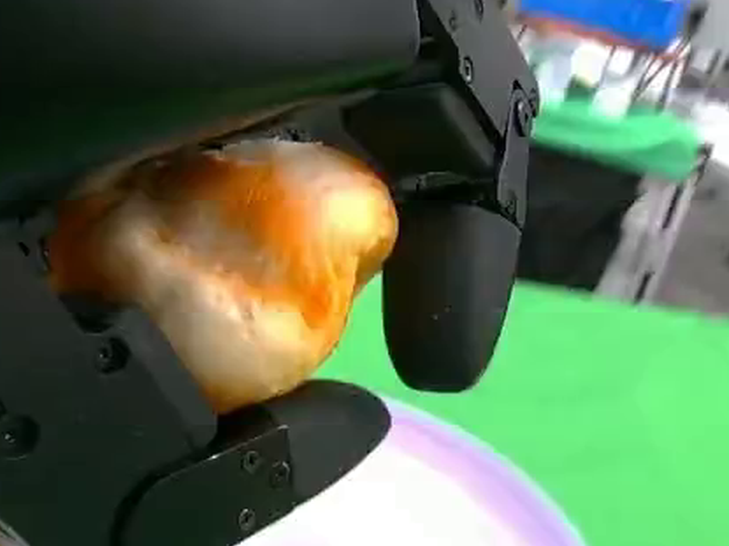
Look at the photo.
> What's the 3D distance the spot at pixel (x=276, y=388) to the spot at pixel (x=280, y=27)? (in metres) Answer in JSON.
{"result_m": 0.048}
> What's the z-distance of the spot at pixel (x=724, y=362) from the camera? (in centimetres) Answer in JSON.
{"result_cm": 43.5}
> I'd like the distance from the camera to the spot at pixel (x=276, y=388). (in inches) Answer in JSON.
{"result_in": 3.8}
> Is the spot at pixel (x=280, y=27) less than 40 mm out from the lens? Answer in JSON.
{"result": false}
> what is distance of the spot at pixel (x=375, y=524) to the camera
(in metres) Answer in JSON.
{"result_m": 0.248}
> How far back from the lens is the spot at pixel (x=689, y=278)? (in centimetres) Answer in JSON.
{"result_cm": 234.6}
